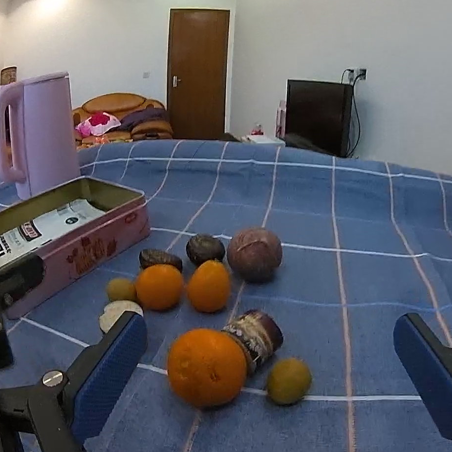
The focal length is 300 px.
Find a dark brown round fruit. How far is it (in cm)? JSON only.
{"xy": [255, 249], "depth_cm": 25.1}
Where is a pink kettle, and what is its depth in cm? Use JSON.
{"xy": [45, 158], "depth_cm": 40.3}
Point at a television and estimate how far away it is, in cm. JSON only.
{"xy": [318, 107], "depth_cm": 178.6}
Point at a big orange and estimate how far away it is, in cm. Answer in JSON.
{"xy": [206, 362], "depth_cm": 14.6}
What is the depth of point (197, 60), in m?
3.815
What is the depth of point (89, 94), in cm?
338.7
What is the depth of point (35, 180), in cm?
40.3
